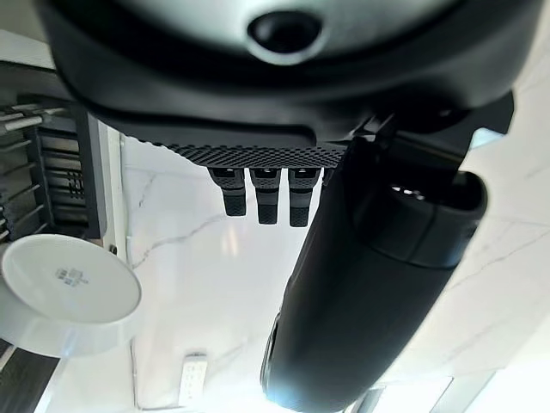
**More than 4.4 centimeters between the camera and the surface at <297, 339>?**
yep

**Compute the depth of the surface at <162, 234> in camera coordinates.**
64.5 centimeters

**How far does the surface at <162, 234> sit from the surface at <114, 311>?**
37.1 centimeters

